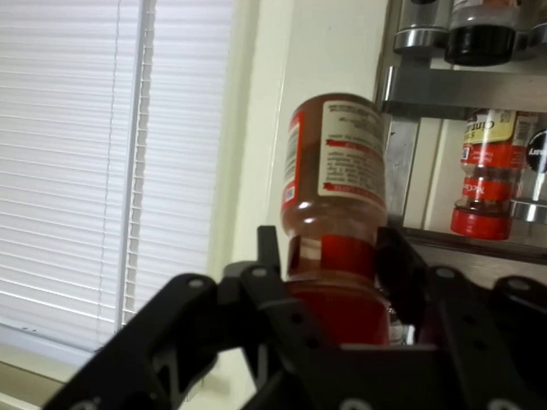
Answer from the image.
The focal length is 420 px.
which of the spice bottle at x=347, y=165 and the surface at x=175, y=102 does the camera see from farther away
the surface at x=175, y=102
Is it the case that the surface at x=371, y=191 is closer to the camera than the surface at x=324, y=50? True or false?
true
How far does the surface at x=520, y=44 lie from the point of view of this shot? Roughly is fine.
314 mm
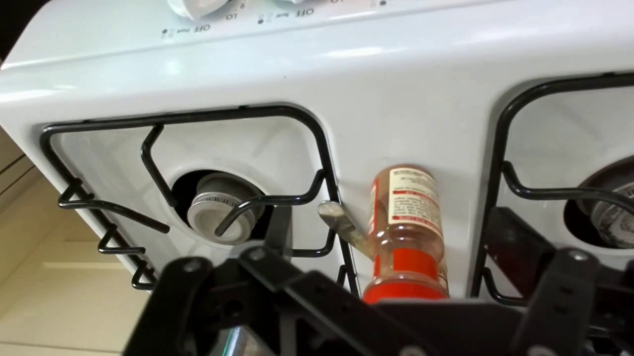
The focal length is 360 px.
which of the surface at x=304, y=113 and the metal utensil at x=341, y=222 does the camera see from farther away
the metal utensil at x=341, y=222
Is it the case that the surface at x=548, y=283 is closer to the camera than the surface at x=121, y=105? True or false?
true
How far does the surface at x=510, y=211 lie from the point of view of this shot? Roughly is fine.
146 mm
